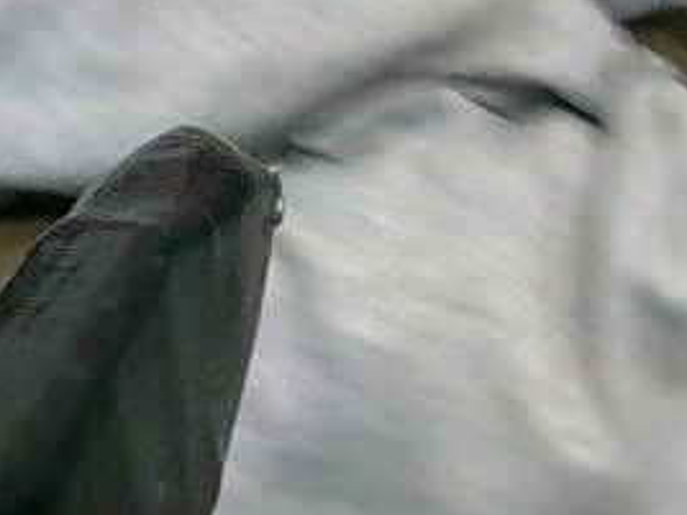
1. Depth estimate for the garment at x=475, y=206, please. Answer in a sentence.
Along the camera's viewing axis, the garment at x=475, y=206 is 0.275 meters out.
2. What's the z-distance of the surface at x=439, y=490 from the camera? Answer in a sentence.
In this image, the depth of the surface at x=439, y=490 is roughly 0.266 meters.
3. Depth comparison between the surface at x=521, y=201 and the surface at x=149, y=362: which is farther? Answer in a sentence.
In terms of distance to the camera, between the surface at x=521, y=201 and the surface at x=149, y=362 the larger belongs to the surface at x=521, y=201.
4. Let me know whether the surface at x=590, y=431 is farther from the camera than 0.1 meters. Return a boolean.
true
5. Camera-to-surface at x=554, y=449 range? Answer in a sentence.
The range from the camera to the surface at x=554, y=449 is 0.261 meters.
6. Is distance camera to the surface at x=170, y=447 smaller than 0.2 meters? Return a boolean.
true
